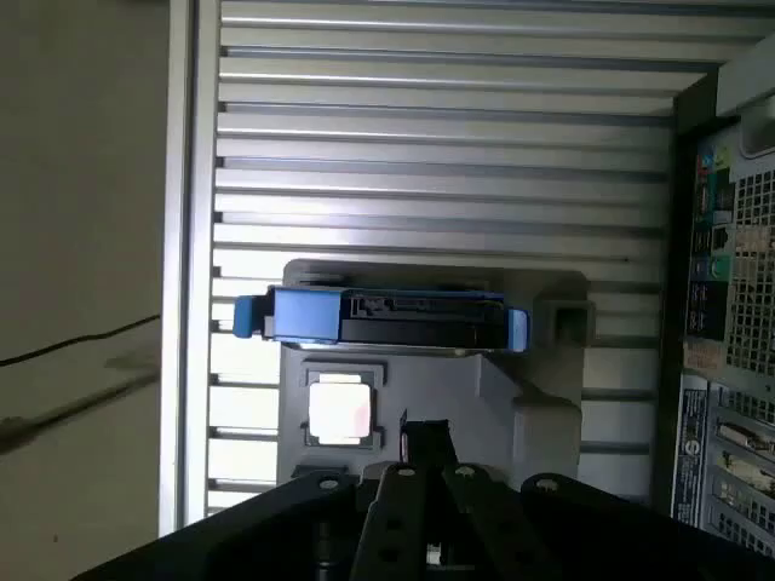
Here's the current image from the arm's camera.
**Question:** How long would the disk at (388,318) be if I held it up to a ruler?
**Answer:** Probably 112 millimeters.

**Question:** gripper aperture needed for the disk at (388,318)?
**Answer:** About 22 millimeters, judging by the image.

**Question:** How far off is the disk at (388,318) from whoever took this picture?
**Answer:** That's 191 millimeters.

